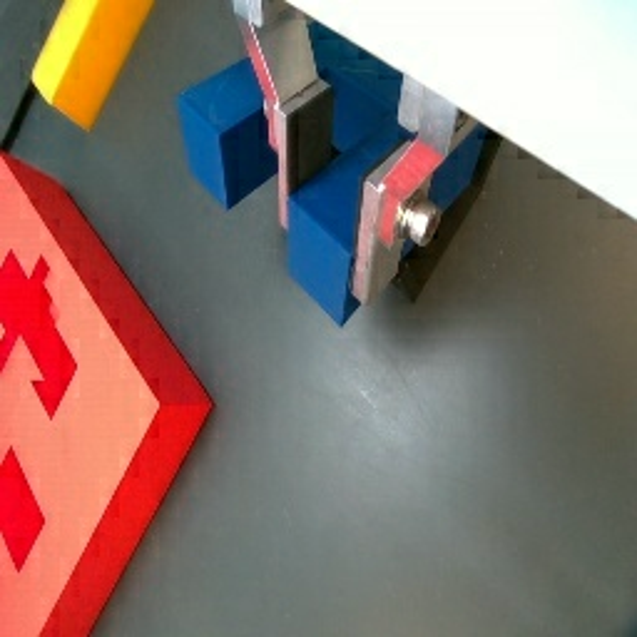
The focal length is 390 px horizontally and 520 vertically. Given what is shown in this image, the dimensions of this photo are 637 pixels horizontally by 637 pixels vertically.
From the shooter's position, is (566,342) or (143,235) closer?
(566,342)

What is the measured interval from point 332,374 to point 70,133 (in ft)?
0.99

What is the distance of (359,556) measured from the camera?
0.717 feet

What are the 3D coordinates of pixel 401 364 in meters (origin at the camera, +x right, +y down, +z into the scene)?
(0.051, 0.018, 0.221)

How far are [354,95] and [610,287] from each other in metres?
0.14

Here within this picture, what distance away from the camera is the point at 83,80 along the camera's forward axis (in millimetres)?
321

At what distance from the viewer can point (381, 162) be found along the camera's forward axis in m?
0.12

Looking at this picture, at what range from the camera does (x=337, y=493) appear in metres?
0.23

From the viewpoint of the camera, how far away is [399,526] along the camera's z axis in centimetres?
21.2

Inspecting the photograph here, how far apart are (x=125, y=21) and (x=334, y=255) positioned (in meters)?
0.30

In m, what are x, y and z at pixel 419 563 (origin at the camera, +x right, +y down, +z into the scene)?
(0.058, 0.097, 0.206)

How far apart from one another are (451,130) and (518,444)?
0.14 m

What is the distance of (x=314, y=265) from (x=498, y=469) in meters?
0.13

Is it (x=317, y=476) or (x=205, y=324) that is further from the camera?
(x=205, y=324)

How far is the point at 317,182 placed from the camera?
15.4 centimetres

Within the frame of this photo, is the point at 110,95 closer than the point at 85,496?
No

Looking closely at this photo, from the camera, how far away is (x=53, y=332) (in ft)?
0.95

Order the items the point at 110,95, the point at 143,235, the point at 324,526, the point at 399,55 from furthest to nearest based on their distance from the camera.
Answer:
the point at 110,95 → the point at 143,235 → the point at 324,526 → the point at 399,55

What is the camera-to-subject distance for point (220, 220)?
279mm

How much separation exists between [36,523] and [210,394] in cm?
13.2

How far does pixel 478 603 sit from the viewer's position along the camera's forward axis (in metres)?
0.19

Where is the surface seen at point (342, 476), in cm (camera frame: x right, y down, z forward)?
(1.8, 6.8, 22.7)

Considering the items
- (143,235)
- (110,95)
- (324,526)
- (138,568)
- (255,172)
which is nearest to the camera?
(255,172)
